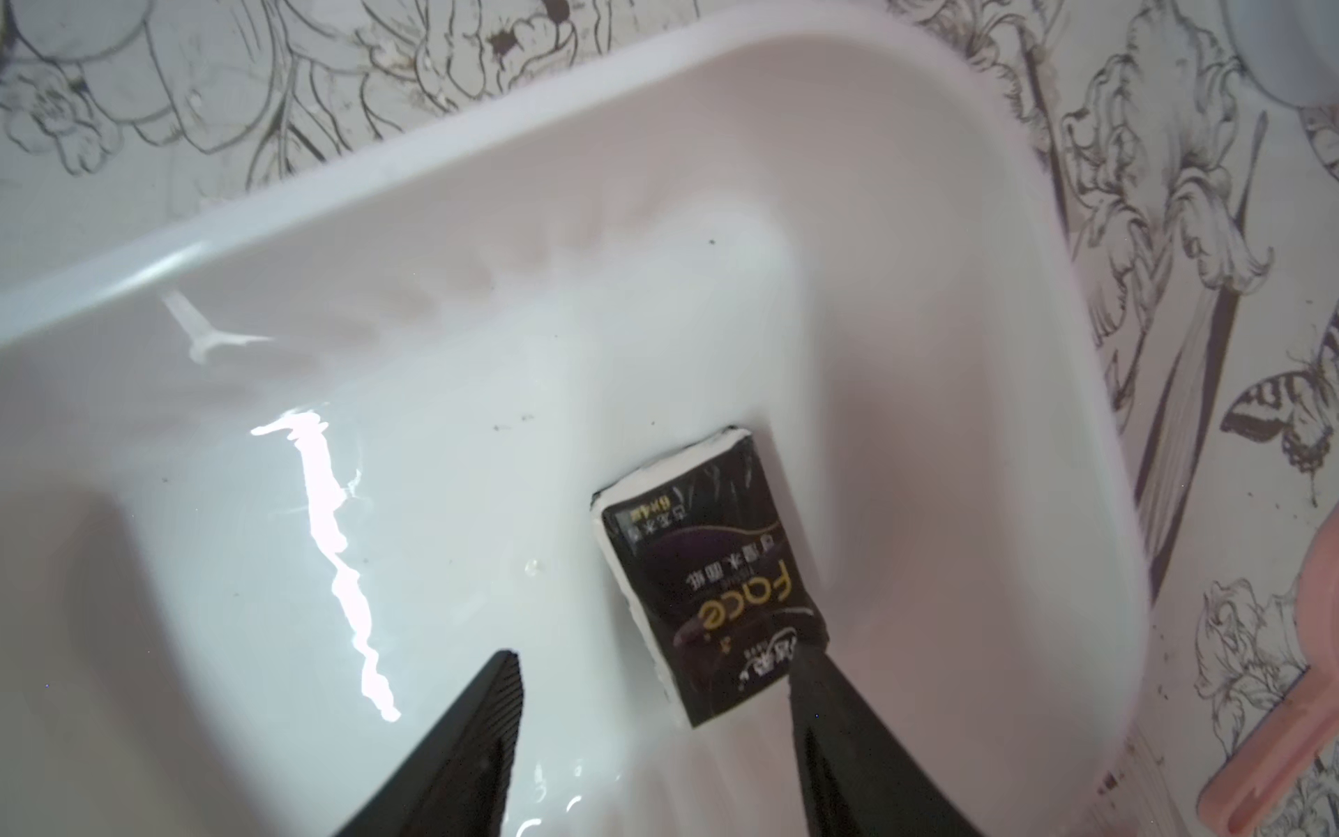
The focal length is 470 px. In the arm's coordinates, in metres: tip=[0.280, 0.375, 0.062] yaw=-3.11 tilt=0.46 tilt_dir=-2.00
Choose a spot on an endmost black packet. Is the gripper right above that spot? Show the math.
Endmost black packet: pixel (690, 533)
Where the gripper would land: (638, 612)
Offset right in the picture ≈ 0.013 m
Offset up in the picture ≈ 0.020 m
Picture right, in the arm's axes = (cos(yaw), sin(yaw)) = (cos(-3.11), sin(-3.11)) = (-1.000, -0.032)
Picture up, in the arm's axes = (-sin(yaw), cos(yaw)) = (0.032, -1.000)
Move = offset right × picture right + offset up × picture up = 0.013 × (-1.000, -0.032) + 0.020 × (0.032, -1.000) = (-0.012, -0.020) m
New position = tip + move = (0.280, 0.375) + (-0.012, -0.020) = (0.268, 0.355) m
Length of the move = √((-0.012)² + (-0.020)²) = 0.023 m
Lined up (within 0.02 m)? 0.023 ≥ 0.02, so no
